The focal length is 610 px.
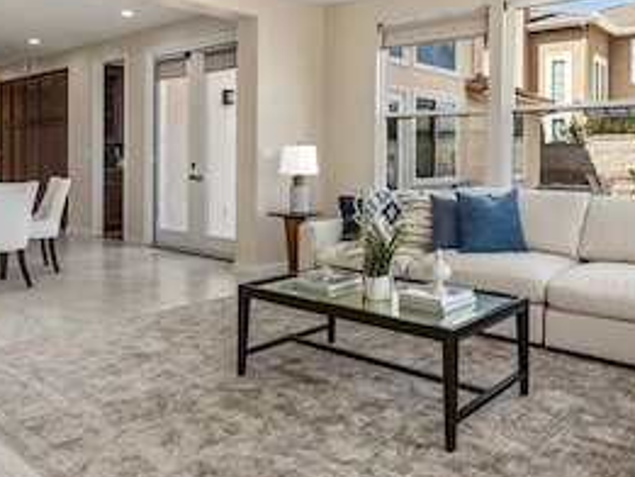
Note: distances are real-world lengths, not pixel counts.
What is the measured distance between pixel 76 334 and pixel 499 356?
2.51 m

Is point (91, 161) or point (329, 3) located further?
point (91, 161)

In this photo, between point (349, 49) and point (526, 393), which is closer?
point (526, 393)

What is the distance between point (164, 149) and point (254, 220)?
2143mm

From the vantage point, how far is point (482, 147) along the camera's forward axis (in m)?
5.20

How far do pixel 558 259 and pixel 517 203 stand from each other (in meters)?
0.52

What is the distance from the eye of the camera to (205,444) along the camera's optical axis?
8.09 ft

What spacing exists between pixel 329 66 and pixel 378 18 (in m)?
0.74

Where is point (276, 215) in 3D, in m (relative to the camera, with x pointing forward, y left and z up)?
(5.63, 0.38, 0.25)

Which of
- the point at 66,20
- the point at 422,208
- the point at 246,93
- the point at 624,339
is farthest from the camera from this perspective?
the point at 66,20

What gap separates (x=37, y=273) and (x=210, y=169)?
2.07 meters

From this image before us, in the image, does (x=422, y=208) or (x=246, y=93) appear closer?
(x=422, y=208)

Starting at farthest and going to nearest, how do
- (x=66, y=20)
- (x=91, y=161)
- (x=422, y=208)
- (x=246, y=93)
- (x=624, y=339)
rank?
(x=91, y=161)
(x=66, y=20)
(x=246, y=93)
(x=422, y=208)
(x=624, y=339)

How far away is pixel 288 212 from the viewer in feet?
18.7

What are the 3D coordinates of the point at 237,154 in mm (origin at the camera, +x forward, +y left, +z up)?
(6064, 807, 871)

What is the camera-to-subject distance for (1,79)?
1012cm

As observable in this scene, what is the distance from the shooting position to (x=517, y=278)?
362 centimetres

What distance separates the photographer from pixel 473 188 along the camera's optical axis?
5044 mm

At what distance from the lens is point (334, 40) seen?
239 inches

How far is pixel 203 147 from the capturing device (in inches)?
268

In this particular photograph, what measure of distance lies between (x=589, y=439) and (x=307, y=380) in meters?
1.27

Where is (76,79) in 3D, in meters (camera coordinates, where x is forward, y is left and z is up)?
(8.41, 3.39, 2.28)

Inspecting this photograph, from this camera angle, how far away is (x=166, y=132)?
730 cm
